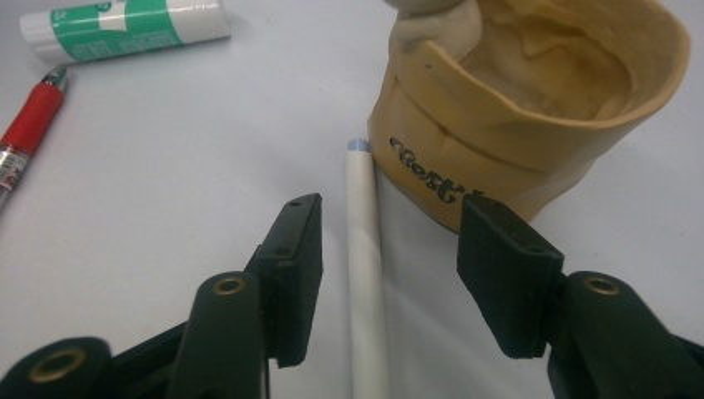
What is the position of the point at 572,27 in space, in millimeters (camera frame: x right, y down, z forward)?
(75, -59, 122)

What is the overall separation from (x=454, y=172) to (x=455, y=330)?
60mm

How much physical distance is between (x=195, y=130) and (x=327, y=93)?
6.9cm

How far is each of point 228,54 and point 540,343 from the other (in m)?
0.204

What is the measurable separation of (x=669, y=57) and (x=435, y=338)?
0.109m

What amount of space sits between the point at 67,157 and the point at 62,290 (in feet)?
0.221

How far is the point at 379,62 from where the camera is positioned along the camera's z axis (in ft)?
0.660

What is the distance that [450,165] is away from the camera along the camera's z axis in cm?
11.5

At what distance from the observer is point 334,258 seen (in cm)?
14.6

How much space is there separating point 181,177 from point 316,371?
10.4 cm

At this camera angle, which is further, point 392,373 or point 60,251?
point 60,251

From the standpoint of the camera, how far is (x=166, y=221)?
154 millimetres

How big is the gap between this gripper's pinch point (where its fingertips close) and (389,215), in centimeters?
4.4

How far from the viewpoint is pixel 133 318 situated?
13.4 centimetres

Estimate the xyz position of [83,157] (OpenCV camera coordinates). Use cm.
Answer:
(-12.8, -2.0, 17.0)

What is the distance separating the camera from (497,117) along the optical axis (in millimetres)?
90

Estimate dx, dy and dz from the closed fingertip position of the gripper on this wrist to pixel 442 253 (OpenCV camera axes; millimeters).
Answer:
(28, 15, 35)

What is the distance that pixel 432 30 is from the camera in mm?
92

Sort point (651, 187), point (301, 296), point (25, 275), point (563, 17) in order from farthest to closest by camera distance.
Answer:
1. point (651, 187)
2. point (25, 275)
3. point (563, 17)
4. point (301, 296)

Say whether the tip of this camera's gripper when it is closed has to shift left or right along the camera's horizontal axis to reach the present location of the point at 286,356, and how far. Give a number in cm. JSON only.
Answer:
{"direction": "left", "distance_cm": 2.2}

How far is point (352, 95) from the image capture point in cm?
18.9

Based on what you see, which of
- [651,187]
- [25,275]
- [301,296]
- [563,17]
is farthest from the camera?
[651,187]

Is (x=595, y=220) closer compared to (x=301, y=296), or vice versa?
(x=301, y=296)

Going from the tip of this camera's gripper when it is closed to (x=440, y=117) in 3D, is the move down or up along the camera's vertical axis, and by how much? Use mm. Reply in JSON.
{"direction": "up", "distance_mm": 30}

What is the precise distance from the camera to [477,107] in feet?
0.301

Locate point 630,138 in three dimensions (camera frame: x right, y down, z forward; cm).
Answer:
(13.7, -3.0, 17.7)

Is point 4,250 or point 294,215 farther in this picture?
point 4,250
